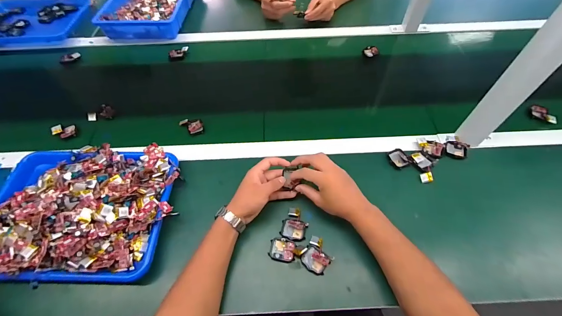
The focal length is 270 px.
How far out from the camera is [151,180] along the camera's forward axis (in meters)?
0.526

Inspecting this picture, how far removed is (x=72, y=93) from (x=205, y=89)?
37.8cm

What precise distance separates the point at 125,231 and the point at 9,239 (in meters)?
0.186

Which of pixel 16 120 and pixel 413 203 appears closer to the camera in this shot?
pixel 413 203

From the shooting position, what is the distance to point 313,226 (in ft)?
1.640

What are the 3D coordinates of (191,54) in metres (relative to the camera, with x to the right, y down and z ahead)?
(-0.260, -0.299, 0.777)

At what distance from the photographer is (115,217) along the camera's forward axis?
477mm

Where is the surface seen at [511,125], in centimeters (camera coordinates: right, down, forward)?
(55.6, -7.8, 62.9)

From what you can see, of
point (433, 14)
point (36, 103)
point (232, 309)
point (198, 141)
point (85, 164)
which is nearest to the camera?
point (232, 309)

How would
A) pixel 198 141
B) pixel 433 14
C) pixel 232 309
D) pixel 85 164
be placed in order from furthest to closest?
1. pixel 433 14
2. pixel 198 141
3. pixel 85 164
4. pixel 232 309

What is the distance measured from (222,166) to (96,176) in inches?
8.96

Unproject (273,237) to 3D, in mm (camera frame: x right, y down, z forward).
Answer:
(-12, 145, 489)

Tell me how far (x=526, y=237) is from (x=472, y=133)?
0.215m

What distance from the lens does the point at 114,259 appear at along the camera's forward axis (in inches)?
18.06

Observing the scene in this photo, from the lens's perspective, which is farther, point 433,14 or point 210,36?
point 433,14

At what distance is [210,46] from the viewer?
80.0cm

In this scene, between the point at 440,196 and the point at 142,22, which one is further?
the point at 142,22

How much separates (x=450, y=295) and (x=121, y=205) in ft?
1.823

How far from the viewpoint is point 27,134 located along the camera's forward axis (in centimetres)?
70.2

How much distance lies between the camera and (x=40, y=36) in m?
0.819

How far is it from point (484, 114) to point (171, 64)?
75.0 centimetres

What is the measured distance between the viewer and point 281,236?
489mm

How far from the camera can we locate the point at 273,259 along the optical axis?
47.1cm
